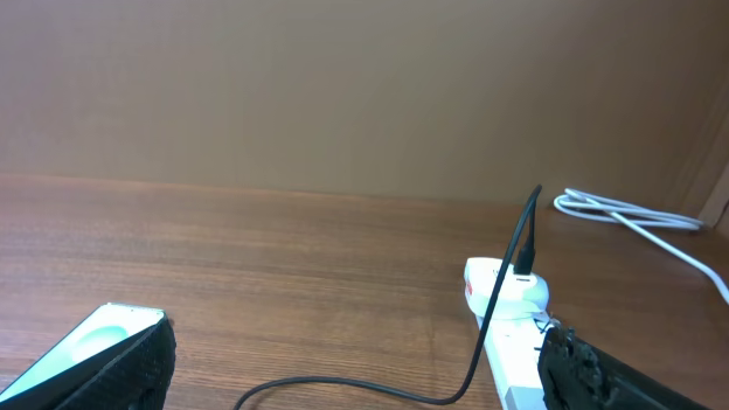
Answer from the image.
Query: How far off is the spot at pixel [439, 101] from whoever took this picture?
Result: 573 millimetres
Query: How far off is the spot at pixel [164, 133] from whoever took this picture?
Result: 608 millimetres
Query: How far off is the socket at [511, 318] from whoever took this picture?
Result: 340 millimetres
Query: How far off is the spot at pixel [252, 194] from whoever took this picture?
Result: 620 millimetres
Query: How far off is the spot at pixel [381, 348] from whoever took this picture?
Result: 338 millimetres
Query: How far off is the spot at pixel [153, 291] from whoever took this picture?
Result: 388 millimetres
